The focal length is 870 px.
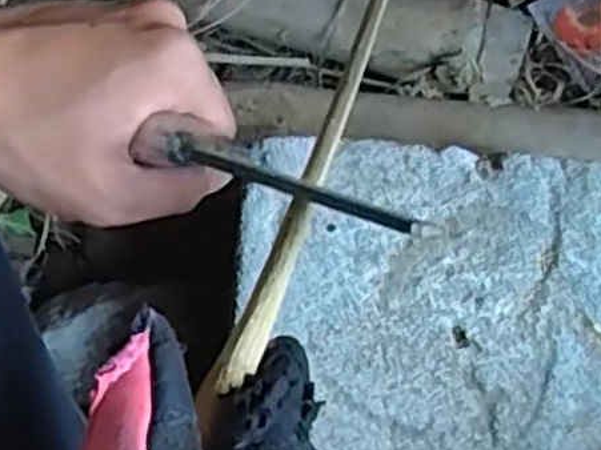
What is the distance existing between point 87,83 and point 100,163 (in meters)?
0.028

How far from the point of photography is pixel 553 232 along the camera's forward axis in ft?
1.367

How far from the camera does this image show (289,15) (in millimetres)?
493

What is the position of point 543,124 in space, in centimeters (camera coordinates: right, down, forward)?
(13.6, -5.6, 48.6)

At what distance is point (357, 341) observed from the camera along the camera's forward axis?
40.4cm

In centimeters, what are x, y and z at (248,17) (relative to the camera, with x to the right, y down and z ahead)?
(-2.9, -11.6, 49.1)

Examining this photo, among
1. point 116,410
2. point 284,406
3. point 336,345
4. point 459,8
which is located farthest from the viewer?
point 459,8

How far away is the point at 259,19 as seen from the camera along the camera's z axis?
49.2 cm

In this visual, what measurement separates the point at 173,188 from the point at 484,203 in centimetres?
16.1

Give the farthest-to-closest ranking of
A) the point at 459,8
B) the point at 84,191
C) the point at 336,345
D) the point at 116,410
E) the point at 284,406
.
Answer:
the point at 459,8, the point at 336,345, the point at 84,191, the point at 284,406, the point at 116,410

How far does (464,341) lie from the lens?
40.8 centimetres

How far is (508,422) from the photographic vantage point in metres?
0.403

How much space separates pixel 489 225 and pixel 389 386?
3.58 inches

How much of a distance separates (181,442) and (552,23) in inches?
15.35

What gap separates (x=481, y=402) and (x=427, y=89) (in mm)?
190

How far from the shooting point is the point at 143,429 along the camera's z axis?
0.682 ft

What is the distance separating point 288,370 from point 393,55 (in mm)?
271

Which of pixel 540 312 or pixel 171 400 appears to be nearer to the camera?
pixel 171 400

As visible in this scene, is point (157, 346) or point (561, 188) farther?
point (561, 188)

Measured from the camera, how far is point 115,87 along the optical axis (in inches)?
11.86

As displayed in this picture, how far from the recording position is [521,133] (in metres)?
0.484

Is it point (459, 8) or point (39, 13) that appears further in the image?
point (459, 8)

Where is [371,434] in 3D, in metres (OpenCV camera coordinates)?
(0.032, 0.096, 0.398)
